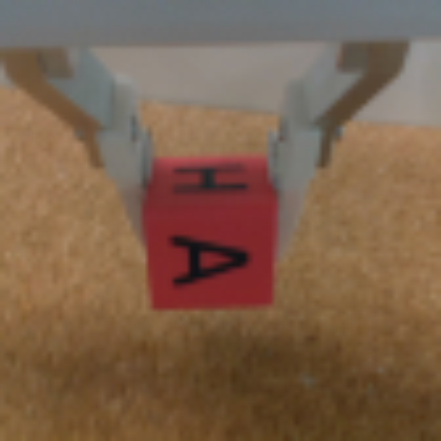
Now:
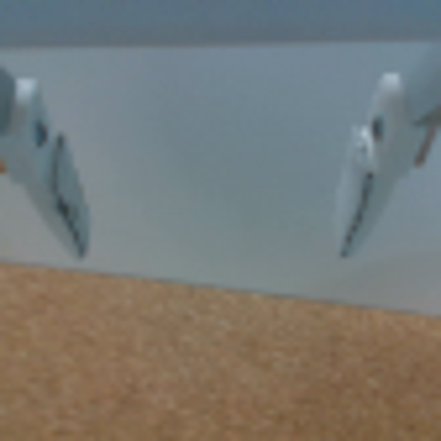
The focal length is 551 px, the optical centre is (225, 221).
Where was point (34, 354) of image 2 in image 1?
out of view
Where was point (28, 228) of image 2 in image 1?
out of view
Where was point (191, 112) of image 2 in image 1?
out of view
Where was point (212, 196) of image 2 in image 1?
out of view
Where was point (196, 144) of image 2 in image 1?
out of view
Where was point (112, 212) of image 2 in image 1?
out of view
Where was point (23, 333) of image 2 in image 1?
out of view
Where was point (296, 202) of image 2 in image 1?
out of view
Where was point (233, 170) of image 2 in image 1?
out of view
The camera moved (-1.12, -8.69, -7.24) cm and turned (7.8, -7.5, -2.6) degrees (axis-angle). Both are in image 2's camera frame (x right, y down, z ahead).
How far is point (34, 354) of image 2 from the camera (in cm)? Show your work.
Match in image 1: out of view, so can't triangulate
Depth: about 37.1 cm
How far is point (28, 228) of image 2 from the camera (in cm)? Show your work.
Match in image 1: out of view, so can't triangulate
Depth: about 44.2 cm
